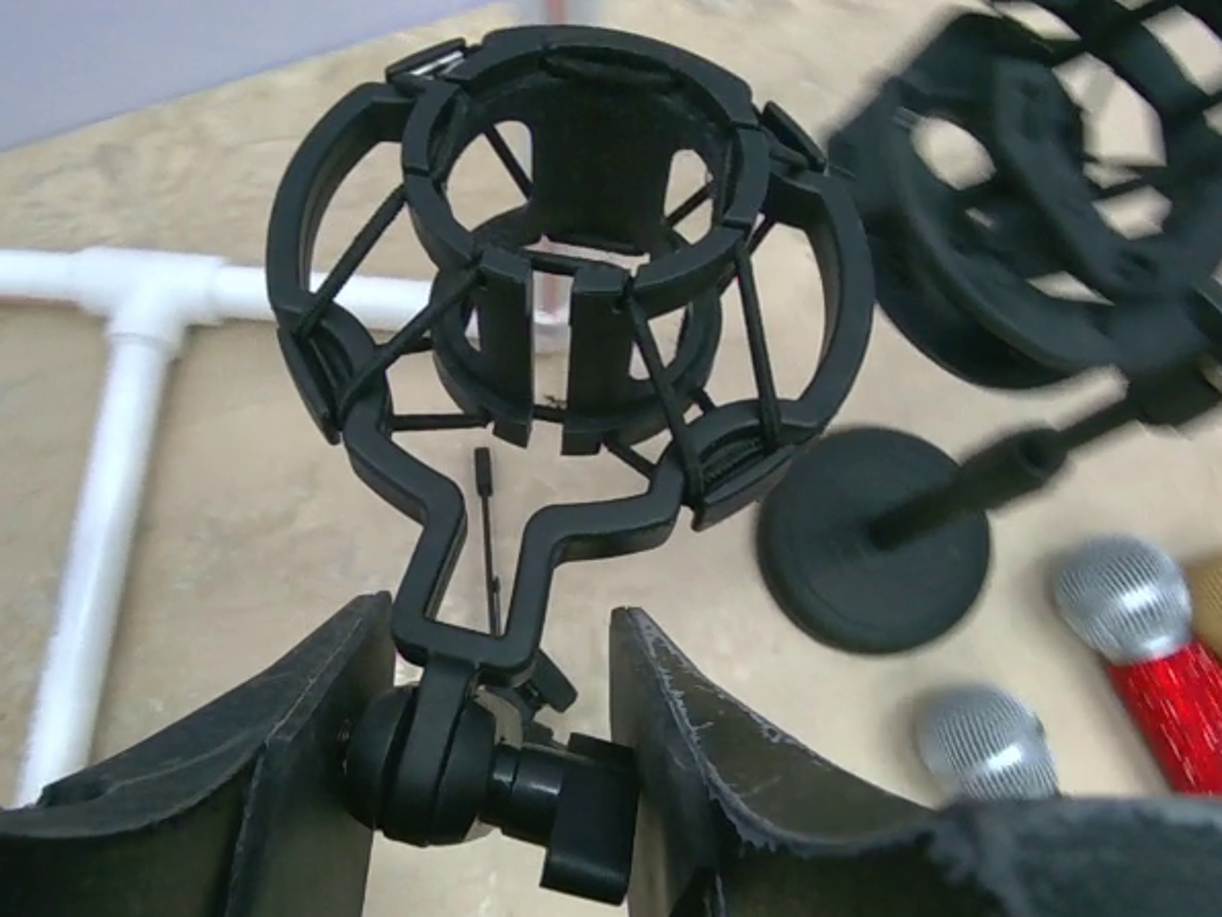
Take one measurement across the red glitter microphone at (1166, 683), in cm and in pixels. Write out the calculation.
Real span ≈ 4.1 cm
Endpoints: (1128, 708), (1211, 655)
Apparent span = sqrt((1211 - 1128)^2 + (708 - 655)^2) = 98 px
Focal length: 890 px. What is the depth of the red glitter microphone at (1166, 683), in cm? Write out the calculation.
Depth = focal length * real span / apparent span = 890 * 4.1 / 98 = 37.2 cm
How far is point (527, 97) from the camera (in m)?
0.147
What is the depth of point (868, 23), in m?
0.495
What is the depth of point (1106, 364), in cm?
18.3
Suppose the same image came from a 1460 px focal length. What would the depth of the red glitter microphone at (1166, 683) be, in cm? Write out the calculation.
Depth = focal length * real span / apparent span = 1460 * 4.1 / 98 = 61.1 cm
